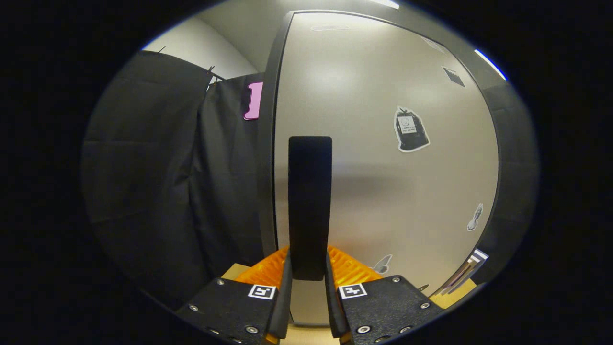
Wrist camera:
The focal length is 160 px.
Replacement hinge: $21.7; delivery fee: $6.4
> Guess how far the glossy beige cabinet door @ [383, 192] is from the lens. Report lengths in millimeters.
144 mm
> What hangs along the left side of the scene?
Dark black fabric hangs like a curtain along the left side.
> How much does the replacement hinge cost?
The replacement hinge costs $21.7.
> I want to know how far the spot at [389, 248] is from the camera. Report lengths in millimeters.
148 mm
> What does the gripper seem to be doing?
Grasping a door handle
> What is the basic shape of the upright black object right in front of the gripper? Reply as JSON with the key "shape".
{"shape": "rectangle"}
